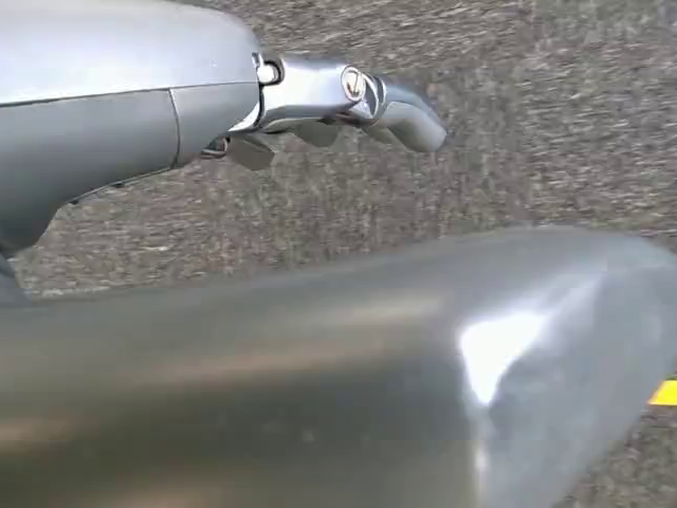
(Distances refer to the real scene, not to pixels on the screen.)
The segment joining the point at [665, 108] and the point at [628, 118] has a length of 3.9cm.
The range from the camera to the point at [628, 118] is 59.2cm.
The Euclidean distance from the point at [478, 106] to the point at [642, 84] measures 19.1cm.
